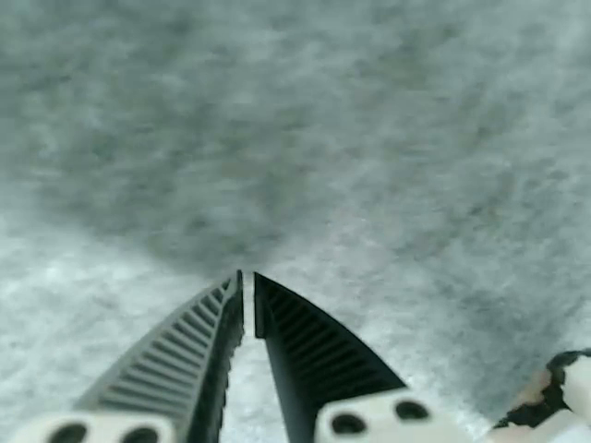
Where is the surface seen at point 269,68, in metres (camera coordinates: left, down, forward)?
(0.006, -0.035, 0.098)

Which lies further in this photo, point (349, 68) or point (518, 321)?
point (518, 321)

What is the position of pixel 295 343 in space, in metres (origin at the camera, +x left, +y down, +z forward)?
(0.000, 0.029, 0.095)

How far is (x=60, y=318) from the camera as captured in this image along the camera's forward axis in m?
0.124

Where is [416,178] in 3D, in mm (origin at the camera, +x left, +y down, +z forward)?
(-36, -11, 124)

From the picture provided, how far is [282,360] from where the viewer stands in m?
0.092

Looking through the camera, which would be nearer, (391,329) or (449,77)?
(449,77)

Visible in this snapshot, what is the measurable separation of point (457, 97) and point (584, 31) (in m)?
0.037

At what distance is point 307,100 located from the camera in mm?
104

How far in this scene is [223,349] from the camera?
3.81 inches

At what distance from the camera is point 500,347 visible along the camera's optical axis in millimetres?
177

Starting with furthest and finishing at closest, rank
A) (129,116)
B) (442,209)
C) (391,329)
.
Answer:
(391,329), (442,209), (129,116)

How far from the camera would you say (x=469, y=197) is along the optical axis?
0.132 m

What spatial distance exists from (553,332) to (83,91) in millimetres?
197

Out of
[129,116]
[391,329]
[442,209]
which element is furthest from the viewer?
[391,329]

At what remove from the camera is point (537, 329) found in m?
0.177

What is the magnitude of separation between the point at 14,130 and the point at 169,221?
4.1 cm

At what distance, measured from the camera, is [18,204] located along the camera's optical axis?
10.3 centimetres

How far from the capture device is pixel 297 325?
0.100 meters

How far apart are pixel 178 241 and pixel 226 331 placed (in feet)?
0.105

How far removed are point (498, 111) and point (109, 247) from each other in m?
0.115

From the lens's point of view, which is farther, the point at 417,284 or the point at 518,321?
the point at 518,321

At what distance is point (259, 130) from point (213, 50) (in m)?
0.022
